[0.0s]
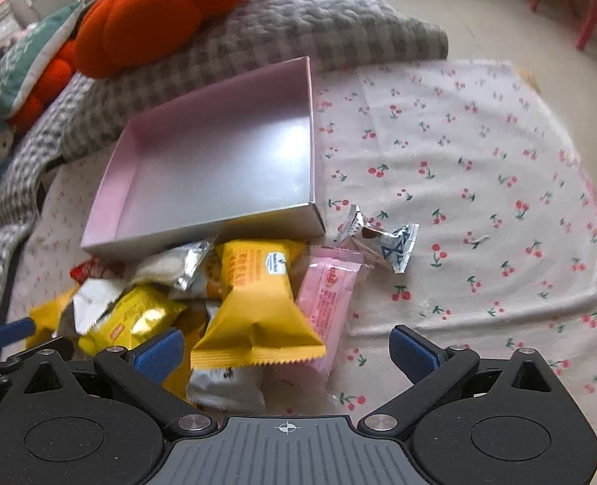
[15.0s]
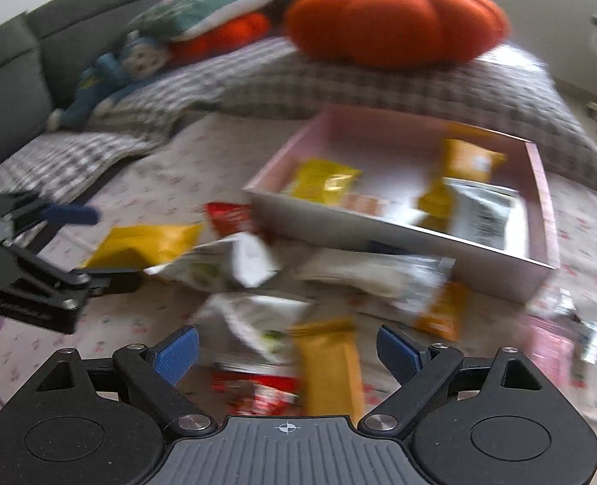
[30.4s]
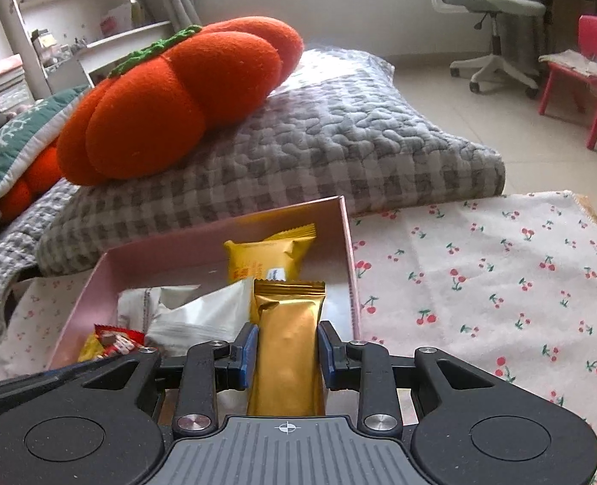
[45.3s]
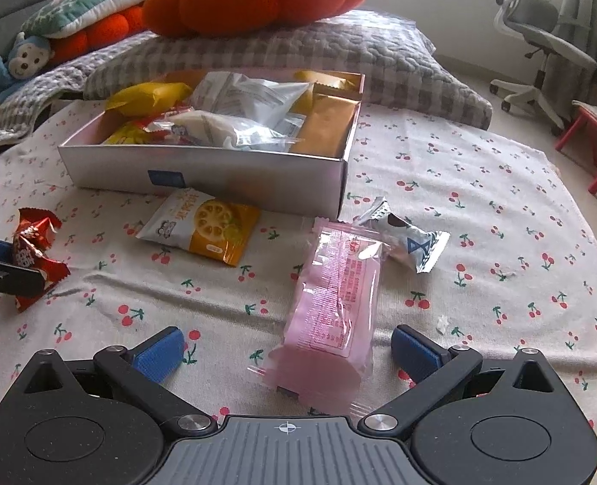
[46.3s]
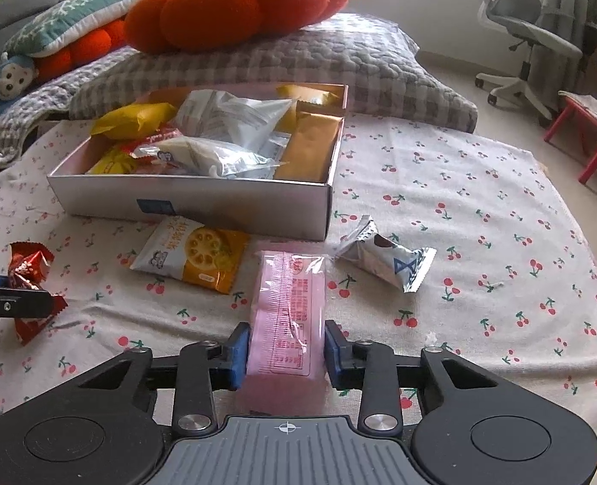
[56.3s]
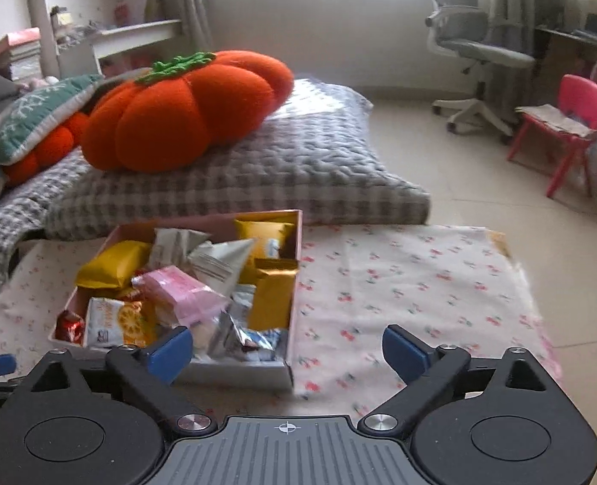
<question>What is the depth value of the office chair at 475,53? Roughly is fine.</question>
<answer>The depth is 1.18 meters.</answer>
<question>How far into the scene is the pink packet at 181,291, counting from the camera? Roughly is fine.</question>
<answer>0.25 meters, roughly.</answer>
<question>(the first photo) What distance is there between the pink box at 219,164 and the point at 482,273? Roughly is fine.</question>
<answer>Best guess: 0.27 meters.</answer>
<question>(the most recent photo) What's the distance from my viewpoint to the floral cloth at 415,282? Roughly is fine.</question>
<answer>It's roughly 0.32 meters from the lens.</answer>
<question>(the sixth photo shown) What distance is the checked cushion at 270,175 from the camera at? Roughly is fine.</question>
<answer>Somewhere near 0.41 meters.</answer>
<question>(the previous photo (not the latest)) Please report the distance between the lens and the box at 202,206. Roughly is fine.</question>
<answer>0.21 meters.</answer>
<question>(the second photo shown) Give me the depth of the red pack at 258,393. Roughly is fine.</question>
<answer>0.16 meters.</answer>
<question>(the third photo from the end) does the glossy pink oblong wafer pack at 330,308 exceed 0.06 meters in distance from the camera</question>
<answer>yes</answer>
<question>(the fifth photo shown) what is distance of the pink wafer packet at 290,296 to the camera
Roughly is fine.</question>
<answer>Close to 0.13 meters.</answer>
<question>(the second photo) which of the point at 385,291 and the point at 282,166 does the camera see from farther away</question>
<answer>The point at 282,166, it's more distant.</answer>
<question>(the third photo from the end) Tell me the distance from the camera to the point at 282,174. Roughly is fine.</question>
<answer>0.19 meters from the camera.</answer>
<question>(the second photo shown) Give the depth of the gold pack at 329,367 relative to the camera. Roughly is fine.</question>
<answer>0.18 meters.</answer>
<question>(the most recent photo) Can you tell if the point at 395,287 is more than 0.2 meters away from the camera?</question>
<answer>yes</answer>
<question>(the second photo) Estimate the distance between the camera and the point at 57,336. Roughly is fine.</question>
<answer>Looks like 0.24 meters.</answer>
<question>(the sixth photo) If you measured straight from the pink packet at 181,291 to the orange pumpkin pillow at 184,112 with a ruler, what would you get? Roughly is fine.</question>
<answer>Just about 0.24 meters.</answer>
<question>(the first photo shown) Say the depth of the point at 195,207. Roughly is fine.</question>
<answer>That's 0.31 meters.</answer>
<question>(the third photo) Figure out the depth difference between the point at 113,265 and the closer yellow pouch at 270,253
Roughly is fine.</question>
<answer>Just about 0.08 meters.</answer>
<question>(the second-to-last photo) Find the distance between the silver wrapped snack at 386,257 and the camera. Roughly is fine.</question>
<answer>Estimated at 0.18 meters.</answer>
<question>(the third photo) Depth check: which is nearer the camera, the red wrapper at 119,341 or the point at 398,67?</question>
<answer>Looks like the red wrapper at 119,341.</answer>
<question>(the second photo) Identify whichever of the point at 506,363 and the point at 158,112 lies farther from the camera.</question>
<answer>The point at 158,112, it's more distant.</answer>
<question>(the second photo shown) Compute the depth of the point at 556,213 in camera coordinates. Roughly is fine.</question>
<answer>Around 0.26 meters.</answer>
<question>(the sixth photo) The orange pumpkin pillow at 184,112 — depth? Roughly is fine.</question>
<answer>Somewhere near 0.37 meters.</answer>
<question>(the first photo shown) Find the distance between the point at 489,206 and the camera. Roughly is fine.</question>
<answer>Roughly 0.22 meters.</answer>
